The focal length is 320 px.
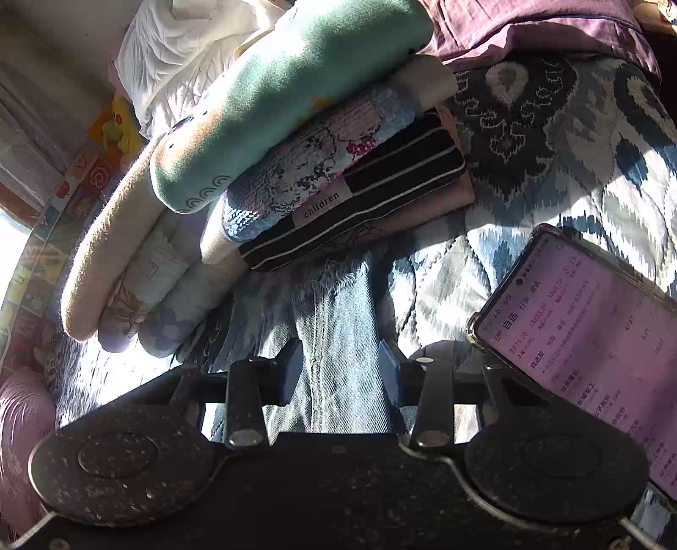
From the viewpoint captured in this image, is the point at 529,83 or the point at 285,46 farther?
the point at 529,83

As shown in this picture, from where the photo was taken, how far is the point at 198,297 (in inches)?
11.19

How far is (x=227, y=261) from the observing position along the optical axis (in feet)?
0.893

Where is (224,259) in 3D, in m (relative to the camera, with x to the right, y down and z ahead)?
(-0.105, -0.012, 0.271)

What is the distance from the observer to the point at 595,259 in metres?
0.120

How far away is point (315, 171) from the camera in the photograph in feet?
0.536

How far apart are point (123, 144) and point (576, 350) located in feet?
5.678

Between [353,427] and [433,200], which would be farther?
[433,200]

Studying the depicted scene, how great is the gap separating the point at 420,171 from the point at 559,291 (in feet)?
0.312

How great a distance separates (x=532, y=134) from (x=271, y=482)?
0.802 ft

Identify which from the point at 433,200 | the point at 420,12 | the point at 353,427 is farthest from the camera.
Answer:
the point at 433,200

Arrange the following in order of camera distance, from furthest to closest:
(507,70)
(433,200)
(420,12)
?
(507,70) → (433,200) → (420,12)

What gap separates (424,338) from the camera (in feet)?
0.540

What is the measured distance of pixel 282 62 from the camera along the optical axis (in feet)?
0.419

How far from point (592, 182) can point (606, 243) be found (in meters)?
0.041

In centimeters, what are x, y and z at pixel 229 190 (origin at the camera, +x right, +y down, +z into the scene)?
(-7.2, -5.4, 19.3)

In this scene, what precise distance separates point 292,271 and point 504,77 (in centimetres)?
26.4

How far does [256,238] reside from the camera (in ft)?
0.722

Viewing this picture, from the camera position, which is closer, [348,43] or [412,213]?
[348,43]

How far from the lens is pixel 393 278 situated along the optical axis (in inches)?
7.65

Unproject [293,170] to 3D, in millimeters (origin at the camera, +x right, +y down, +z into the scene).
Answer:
(-25, -56, 164)

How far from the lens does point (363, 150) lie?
0.158 meters

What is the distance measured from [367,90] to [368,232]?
3.91 inches
